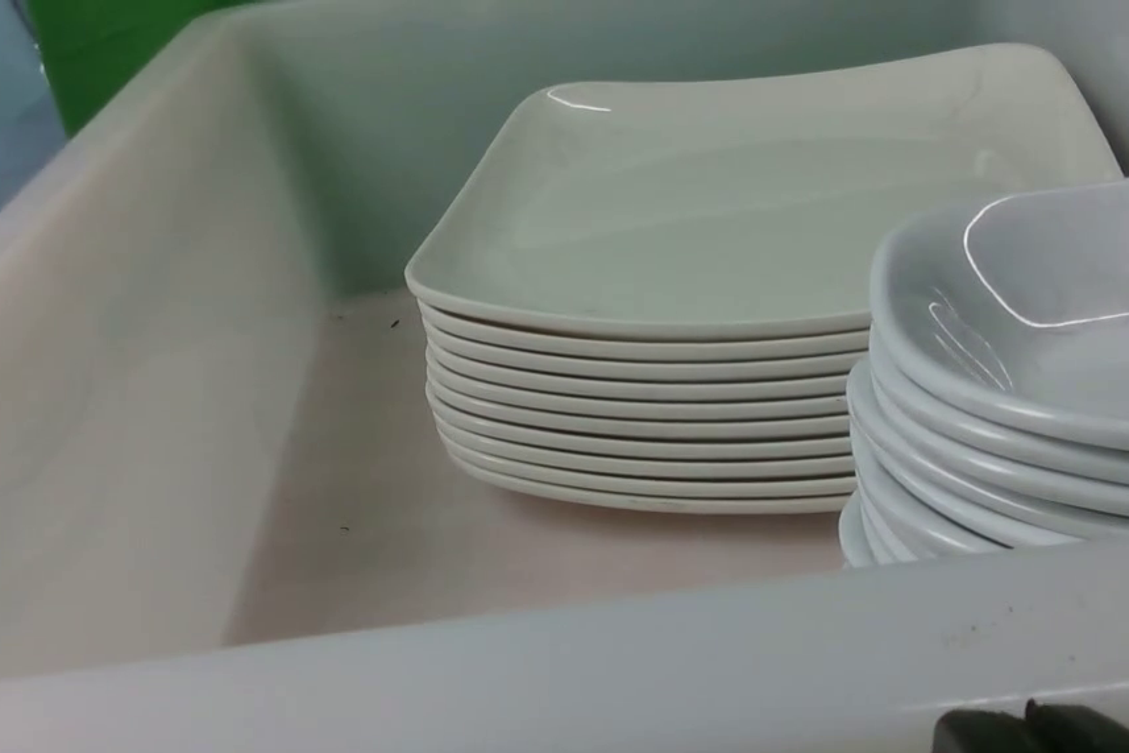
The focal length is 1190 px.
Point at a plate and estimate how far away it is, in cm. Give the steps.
Pixel: (672, 212)
Endpoints: (431, 233), (1118, 170)
Apparent span = √((1118 − 431)² + (233 − 170)²) = 690 px
Actual span ≈ 23.5 cm
Distance from the camera = focal length × actual span ÷ apparent span = 1190 × 23.5 ÷ 690 = 40.5 cm
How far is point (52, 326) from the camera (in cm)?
32.8
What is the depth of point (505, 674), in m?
0.15
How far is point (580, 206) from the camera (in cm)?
45.4
